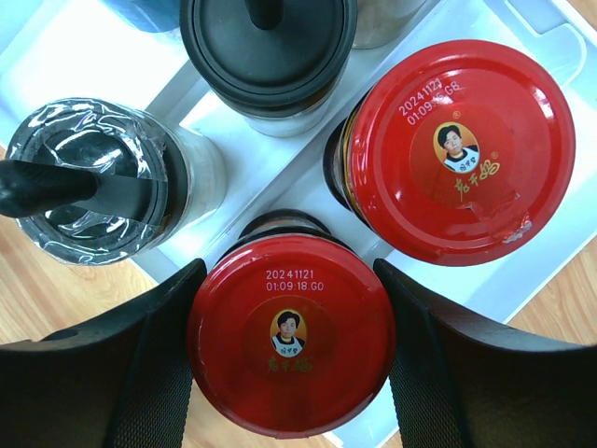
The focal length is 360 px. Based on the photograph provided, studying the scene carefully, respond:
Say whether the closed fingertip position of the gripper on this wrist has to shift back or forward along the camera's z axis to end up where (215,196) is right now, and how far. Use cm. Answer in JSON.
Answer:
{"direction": "forward", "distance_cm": 6.6}

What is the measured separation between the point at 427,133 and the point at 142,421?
104 millimetres

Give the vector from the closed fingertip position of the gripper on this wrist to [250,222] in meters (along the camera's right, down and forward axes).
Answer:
(-0.028, -0.020, 0.091)

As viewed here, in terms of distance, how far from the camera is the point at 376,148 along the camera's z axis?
103 millimetres

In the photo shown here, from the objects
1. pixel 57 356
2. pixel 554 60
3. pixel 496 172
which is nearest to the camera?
pixel 57 356

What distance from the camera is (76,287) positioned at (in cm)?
25.6

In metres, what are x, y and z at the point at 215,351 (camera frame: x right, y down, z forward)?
(-0.024, 0.040, 0.111)

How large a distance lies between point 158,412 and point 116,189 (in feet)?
0.251

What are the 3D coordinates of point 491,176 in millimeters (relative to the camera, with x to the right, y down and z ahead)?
(56, -13, 102)

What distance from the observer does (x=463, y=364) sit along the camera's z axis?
2.88 inches

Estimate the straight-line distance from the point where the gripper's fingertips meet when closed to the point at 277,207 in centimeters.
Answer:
9.8

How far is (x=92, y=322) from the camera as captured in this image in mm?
86

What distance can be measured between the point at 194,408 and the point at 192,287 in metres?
0.188

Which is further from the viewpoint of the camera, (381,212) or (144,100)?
(144,100)

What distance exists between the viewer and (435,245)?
10.6 centimetres

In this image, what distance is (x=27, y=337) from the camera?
0.261 meters

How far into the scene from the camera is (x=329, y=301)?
0.110 m

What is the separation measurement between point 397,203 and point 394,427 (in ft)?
0.587

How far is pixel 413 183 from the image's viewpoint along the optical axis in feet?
0.339

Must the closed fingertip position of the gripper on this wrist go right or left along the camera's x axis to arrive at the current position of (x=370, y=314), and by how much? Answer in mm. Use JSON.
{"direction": "right", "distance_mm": 24}

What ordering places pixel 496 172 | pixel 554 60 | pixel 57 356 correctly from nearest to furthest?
pixel 57 356 → pixel 496 172 → pixel 554 60

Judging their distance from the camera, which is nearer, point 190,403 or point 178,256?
point 178,256

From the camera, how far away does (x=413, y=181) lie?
10.3 centimetres

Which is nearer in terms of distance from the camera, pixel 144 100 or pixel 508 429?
pixel 508 429

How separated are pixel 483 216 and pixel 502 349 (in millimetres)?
53

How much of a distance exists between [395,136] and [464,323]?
0.052 m

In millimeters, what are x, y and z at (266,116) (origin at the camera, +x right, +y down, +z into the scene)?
(-11, -43, 146)
